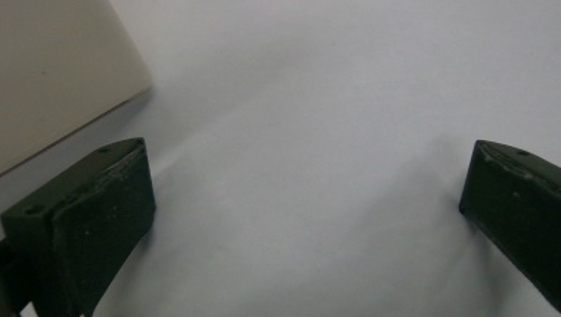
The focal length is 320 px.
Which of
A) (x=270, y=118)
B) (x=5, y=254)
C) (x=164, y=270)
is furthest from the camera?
(x=270, y=118)

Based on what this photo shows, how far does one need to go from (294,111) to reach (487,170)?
2.35 inches

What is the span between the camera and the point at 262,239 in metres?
0.09

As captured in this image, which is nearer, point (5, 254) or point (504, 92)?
point (5, 254)

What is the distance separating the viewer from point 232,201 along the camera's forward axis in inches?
3.79

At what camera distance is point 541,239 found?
6.3 cm

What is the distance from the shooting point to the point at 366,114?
110 millimetres

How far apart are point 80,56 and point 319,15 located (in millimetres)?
87

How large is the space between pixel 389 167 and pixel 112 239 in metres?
0.08

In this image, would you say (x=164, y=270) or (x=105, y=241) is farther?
(x=164, y=270)

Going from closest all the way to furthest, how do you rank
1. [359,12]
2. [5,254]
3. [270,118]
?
[5,254] < [270,118] < [359,12]

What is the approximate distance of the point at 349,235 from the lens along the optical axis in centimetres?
9.3

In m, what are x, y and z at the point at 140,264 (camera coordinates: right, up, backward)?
(-0.038, -0.029, -0.088)

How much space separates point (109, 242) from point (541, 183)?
8.9 cm

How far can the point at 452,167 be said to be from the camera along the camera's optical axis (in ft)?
0.34

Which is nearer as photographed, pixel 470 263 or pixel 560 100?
pixel 470 263

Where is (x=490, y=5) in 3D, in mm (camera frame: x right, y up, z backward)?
(90, 65, -134)

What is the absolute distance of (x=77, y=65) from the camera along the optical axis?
8.7 cm

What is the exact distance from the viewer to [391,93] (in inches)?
4.48

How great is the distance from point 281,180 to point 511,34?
4.45 inches

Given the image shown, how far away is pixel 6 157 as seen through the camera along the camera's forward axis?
9.3cm

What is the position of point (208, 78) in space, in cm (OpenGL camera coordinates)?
(-2.6, 2.9, -11.5)
